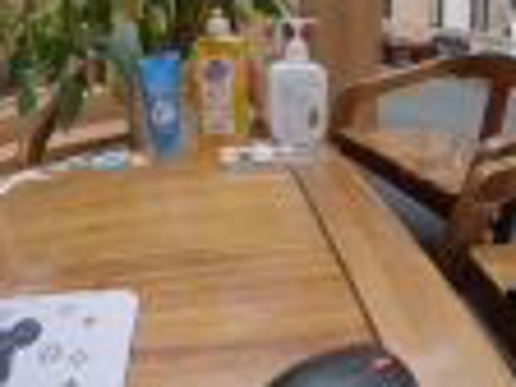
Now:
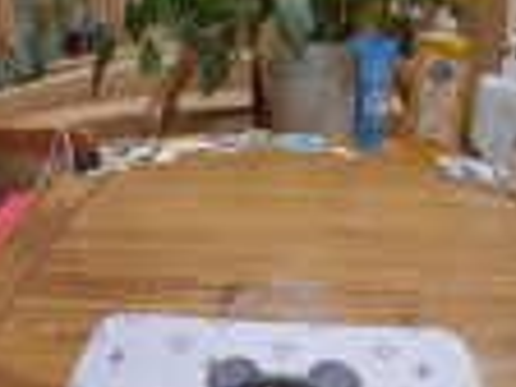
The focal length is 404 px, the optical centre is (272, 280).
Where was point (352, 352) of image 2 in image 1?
[46, 312]
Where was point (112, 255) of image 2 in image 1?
out of view
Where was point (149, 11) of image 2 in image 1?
[20, 59]
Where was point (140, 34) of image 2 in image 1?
[18, 81]
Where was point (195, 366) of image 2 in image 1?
out of view
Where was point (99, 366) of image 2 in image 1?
out of view
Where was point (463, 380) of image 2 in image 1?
[121, 326]
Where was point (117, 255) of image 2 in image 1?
out of view
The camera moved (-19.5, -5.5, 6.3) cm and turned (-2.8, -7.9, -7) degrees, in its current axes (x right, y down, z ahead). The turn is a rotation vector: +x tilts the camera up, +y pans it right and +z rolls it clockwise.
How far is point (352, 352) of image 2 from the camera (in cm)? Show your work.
Same point in image 1: (46, 312)
Lens distortion: too large to triangulate
Depth by eye ≈ 25.3 cm
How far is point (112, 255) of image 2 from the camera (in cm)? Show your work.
Same point in image 1: out of view, so can't triangulate
Depth by eye ≈ 33.9 cm
